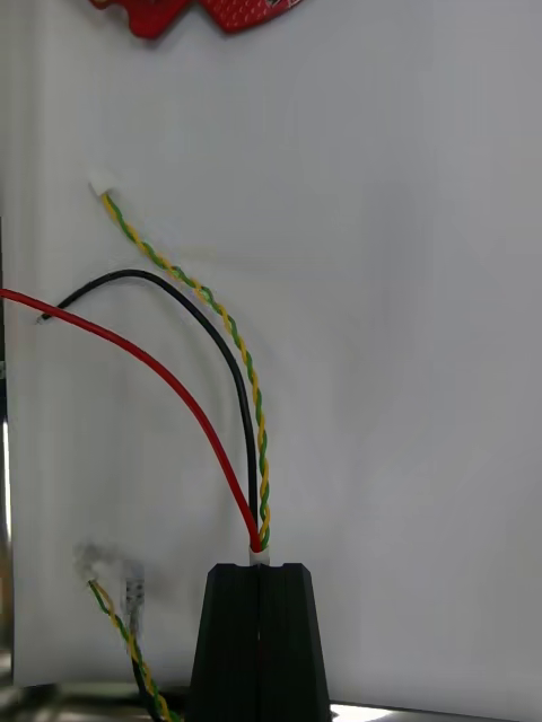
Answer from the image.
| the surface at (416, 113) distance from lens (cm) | 11 |
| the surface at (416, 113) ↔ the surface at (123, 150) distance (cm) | 7 |
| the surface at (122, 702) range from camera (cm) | 15 |
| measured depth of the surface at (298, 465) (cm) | 13 |
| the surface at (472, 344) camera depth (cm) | 12 |
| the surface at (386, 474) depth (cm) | 13 |
